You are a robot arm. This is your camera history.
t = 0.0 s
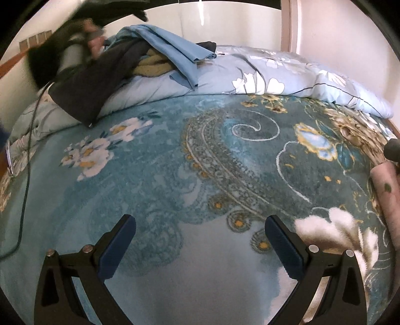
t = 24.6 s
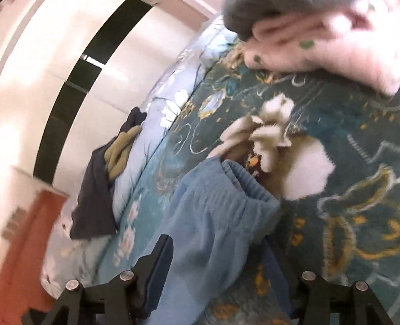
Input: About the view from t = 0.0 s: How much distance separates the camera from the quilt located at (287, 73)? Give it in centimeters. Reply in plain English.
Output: Around 26.8 cm.
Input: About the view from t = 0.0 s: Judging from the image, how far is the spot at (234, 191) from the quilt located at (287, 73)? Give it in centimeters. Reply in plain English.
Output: Straight line: 33.7 cm.
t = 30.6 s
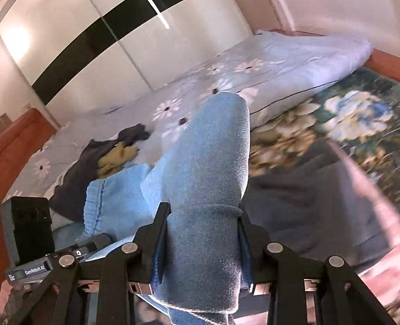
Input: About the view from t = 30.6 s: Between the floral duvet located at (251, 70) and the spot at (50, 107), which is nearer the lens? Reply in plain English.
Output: Going with the floral duvet located at (251, 70).
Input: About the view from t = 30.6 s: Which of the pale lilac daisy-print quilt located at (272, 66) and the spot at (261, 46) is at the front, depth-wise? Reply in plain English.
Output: That would be the pale lilac daisy-print quilt located at (272, 66).
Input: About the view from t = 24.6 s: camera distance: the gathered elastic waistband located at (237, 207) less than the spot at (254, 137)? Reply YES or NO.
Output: YES
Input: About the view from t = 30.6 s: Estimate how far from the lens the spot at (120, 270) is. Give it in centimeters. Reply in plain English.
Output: It's roughly 6.6 cm from the lens.
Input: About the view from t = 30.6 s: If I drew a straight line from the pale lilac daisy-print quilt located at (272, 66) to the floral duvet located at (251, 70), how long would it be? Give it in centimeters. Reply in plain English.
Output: Just about 11.1 cm.
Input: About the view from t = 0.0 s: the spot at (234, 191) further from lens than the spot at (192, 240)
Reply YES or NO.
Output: YES
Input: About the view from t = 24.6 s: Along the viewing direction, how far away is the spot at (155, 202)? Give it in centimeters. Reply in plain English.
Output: I'd estimate 34.9 cm.
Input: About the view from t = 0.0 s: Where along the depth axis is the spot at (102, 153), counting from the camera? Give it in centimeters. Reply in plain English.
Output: 21.6 cm, roughly.
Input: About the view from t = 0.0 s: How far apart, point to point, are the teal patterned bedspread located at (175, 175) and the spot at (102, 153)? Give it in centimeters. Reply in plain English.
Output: Just about 14.4 cm.
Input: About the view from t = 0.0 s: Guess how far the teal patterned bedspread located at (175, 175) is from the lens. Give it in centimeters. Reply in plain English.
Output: Its depth is about 16.8 cm.
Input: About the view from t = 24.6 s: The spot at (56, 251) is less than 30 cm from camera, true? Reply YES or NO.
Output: NO
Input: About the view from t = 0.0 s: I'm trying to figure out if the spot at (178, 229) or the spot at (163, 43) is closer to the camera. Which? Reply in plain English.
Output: It looks like the spot at (178, 229) is nearer.
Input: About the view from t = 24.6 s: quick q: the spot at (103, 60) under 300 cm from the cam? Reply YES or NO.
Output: YES
